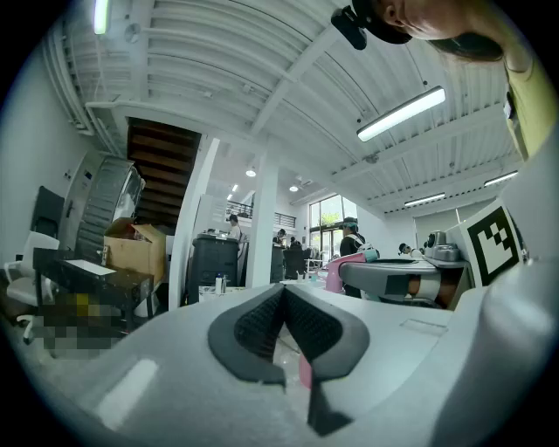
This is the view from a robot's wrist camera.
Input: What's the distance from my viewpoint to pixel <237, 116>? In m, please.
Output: 1.45 metres.
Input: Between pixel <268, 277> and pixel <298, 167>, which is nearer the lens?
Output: Pixel <268, 277>.
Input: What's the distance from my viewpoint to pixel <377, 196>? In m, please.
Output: 3.30 metres.
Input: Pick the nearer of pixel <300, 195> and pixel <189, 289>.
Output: Pixel <189, 289>.
